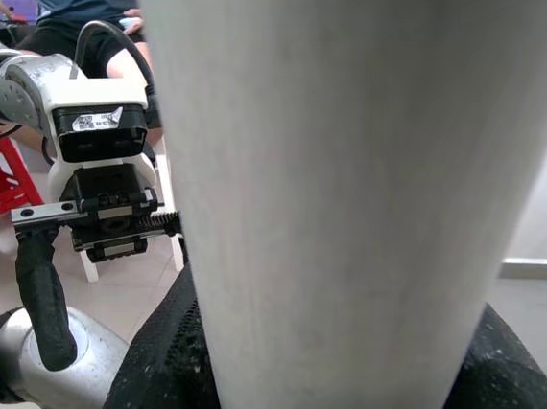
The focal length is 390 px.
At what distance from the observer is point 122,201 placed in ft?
0.69

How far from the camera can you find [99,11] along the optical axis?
0.96 meters

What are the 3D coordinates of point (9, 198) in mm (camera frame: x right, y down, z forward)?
(-714, -15, 1052)

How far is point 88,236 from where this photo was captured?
21.6cm

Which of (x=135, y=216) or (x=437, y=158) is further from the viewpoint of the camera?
(x=135, y=216)

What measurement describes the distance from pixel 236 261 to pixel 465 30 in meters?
0.04

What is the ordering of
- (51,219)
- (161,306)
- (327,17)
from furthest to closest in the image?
(51,219) → (161,306) → (327,17)

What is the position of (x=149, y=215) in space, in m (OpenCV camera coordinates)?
(-0.073, 0.007, 0.230)

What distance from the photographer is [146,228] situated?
0.757 feet

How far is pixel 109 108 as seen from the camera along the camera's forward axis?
0.21 m

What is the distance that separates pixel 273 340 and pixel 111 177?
190 mm

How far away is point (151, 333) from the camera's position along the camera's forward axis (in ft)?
0.22

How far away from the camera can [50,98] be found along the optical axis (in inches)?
8.04

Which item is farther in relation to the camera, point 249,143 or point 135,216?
point 135,216

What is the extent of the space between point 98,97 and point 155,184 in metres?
0.06

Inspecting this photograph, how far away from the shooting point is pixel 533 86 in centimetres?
4.1

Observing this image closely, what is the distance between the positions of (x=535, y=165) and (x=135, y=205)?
0.661 ft
